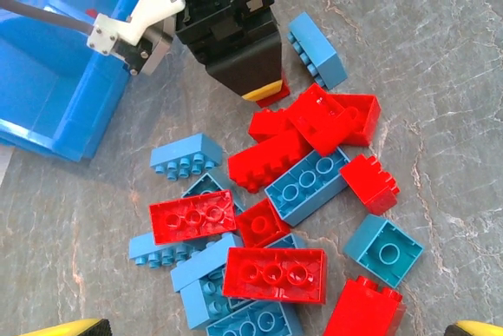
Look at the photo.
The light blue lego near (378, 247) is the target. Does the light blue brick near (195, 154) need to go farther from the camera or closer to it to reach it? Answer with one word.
closer
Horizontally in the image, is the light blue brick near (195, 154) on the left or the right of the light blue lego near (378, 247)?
left
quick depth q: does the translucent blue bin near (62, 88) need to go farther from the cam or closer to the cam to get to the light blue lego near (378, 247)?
closer
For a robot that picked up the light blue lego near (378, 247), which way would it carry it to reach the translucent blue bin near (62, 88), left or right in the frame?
left
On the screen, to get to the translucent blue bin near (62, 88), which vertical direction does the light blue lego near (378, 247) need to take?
up
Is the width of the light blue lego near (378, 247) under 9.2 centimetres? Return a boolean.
True
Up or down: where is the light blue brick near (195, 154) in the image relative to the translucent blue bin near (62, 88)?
down
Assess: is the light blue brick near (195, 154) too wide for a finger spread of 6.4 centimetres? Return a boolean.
False
